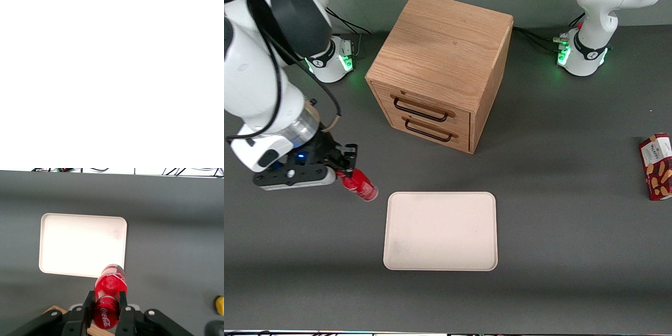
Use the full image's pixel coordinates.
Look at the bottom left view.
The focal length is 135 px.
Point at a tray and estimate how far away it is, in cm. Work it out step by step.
Pixel: (70, 244)
Edges: (40, 243), (125, 248)
Span in the image = sqrt((125 - 40)^2 + (248 - 243)^2) = 85 px
True span ≈ 38.1 cm
Depth = focal length * true span / span in the image = 135 * 38.1 / 85 = 60.5 cm
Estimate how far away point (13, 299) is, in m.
0.621
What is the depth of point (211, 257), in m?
0.560
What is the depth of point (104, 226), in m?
0.582
